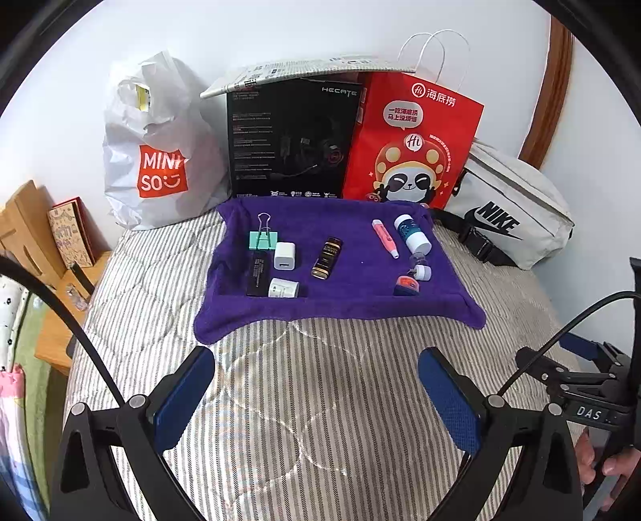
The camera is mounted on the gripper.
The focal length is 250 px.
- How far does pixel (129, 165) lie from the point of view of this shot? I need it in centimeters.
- 27.2 cm or so.
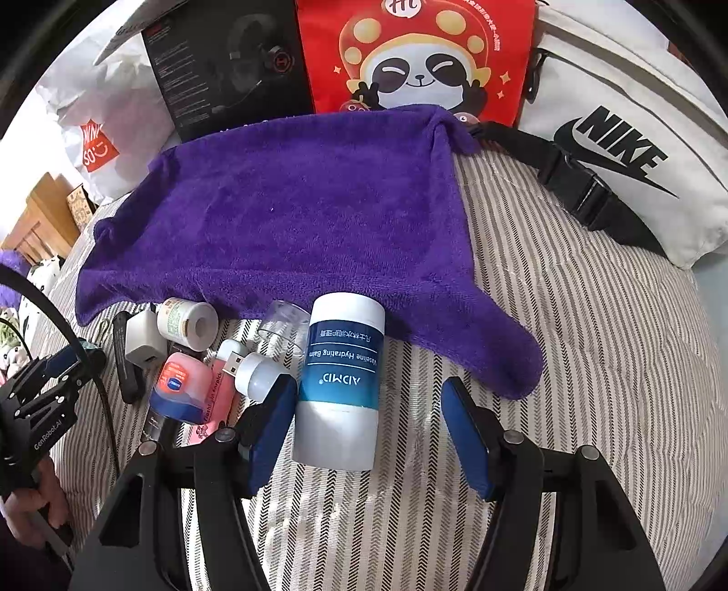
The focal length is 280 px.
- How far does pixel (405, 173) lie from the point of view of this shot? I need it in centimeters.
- 21.3 cm or so.
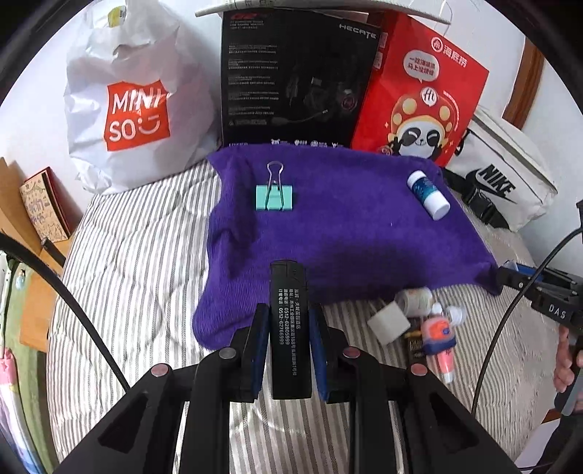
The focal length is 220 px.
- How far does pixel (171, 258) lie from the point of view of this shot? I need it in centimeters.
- 21.1 cm or so.
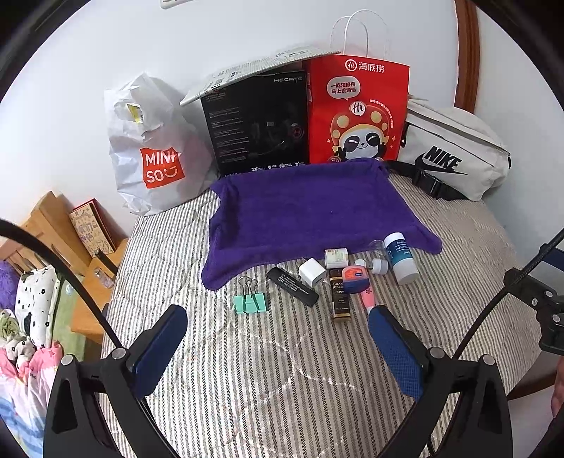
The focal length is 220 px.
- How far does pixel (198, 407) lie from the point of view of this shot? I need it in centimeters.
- 19.9 cm or so.
